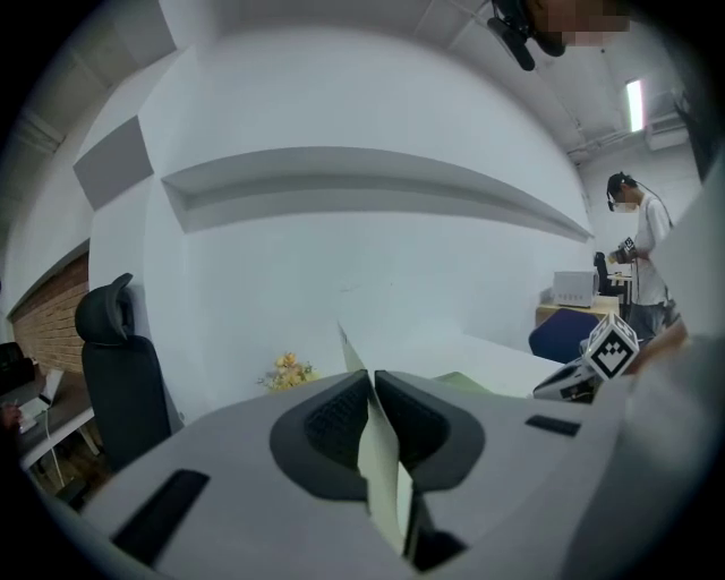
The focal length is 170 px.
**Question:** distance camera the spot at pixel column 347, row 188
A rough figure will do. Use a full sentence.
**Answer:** The distance from the camera to the spot at pixel column 347, row 188 is 58 cm.

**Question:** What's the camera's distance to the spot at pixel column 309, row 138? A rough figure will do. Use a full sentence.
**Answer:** The distance between the lens and the spot at pixel column 309, row 138 is 39 cm.

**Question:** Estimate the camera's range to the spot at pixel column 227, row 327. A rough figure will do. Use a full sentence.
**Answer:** The distance from the camera to the spot at pixel column 227, row 327 is 48 cm.

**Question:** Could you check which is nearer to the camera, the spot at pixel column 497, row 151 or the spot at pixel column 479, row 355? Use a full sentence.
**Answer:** Between the spot at pixel column 479, row 355 and the spot at pixel column 497, row 151, the nearer to the camera turns out to be the spot at pixel column 479, row 355.

